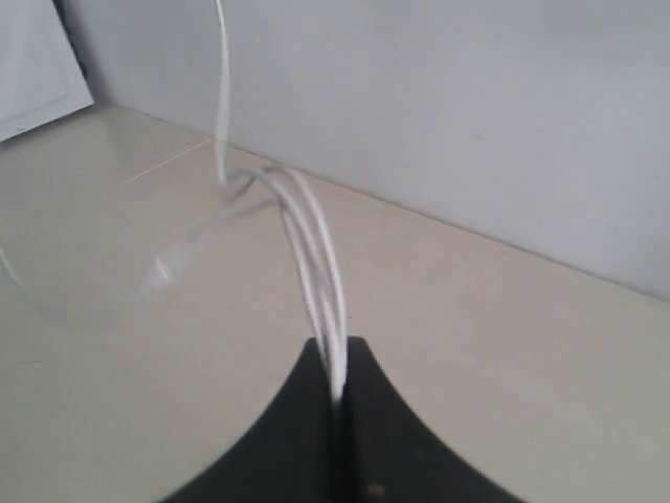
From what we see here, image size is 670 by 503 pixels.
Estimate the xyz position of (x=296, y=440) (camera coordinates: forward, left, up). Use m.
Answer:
(0.075, 0.005, -0.030)

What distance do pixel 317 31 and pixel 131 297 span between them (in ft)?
1.316

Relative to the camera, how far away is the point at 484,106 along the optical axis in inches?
21.30

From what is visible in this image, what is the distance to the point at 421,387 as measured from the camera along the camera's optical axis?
473mm

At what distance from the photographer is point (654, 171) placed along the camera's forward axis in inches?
18.07

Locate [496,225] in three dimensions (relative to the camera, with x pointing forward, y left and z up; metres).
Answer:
(0.618, -0.195, 0.008)

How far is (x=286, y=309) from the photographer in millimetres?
577

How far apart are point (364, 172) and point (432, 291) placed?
0.232m

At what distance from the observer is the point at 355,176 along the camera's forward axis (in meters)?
0.755

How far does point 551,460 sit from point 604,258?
233 millimetres

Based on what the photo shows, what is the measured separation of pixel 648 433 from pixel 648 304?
153mm

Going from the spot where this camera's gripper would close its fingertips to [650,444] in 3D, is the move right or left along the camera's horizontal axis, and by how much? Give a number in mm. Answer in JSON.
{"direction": "right", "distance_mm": 246}

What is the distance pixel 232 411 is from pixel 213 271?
0.710 ft

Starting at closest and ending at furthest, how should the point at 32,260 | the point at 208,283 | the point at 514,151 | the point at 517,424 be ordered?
1. the point at 517,424
2. the point at 514,151
3. the point at 208,283
4. the point at 32,260

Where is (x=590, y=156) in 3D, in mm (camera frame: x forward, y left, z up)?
(492, -243, 71)

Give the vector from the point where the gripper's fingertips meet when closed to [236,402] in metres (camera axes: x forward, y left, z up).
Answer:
(0.364, 0.093, -0.126)

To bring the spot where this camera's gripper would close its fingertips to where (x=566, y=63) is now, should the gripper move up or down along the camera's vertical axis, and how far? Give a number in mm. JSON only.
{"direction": "up", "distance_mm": 183}

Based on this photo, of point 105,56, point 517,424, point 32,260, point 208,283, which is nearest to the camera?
point 517,424

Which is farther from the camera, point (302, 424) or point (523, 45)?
point (523, 45)

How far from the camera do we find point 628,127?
0.453 metres

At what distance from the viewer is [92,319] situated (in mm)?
611

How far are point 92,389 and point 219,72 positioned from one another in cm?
54.0

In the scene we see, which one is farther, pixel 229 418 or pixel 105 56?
pixel 105 56

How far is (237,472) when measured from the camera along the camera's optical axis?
67 millimetres

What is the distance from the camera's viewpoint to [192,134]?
1015 millimetres

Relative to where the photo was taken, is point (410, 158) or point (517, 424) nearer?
point (517, 424)

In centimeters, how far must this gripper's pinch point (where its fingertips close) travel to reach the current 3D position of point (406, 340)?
41.3
